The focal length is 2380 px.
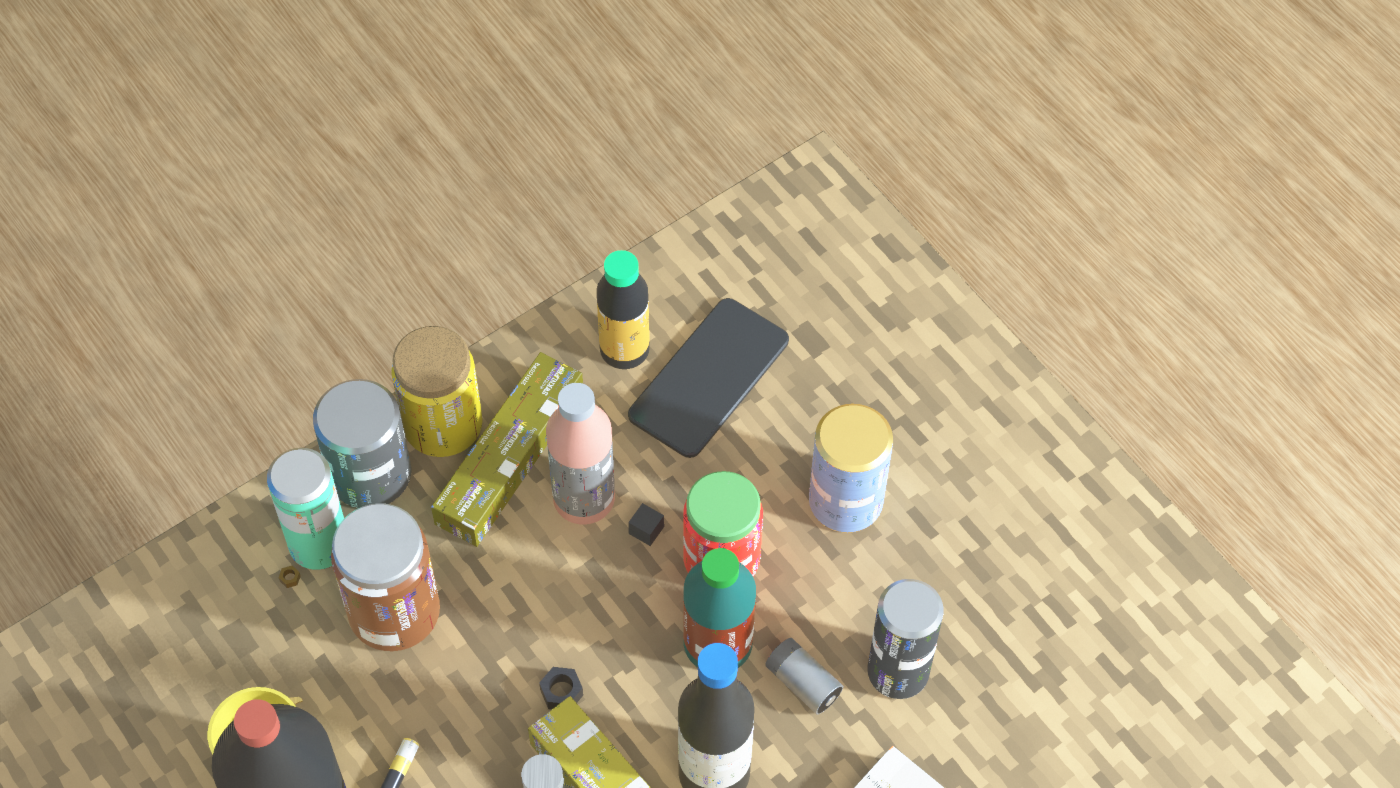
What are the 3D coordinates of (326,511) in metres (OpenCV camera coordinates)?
(-0.313, 0.099, 1.999)

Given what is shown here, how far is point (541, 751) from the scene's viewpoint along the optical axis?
1.98 meters

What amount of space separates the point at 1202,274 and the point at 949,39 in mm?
529

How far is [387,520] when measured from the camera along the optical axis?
6.407ft

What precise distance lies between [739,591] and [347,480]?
370 millimetres

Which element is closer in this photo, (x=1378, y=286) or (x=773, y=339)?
(x=773, y=339)

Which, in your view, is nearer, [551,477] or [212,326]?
[551,477]

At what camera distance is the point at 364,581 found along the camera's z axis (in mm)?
1927

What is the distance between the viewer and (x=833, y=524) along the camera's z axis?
82.23 inches

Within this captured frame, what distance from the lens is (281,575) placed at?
206.8 centimetres

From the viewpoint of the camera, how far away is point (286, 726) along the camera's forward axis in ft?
5.61

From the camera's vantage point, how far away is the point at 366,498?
2.09 meters

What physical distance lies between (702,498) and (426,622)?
0.26 meters

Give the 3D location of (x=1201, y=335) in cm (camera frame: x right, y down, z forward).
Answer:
(69.0, -8.0, 327.6)

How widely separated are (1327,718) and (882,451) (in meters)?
0.44

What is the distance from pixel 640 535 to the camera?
208.7cm

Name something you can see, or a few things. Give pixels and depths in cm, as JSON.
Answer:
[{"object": "nut", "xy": [289, 571], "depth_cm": 207.5}]

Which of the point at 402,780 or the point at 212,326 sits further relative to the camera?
the point at 212,326
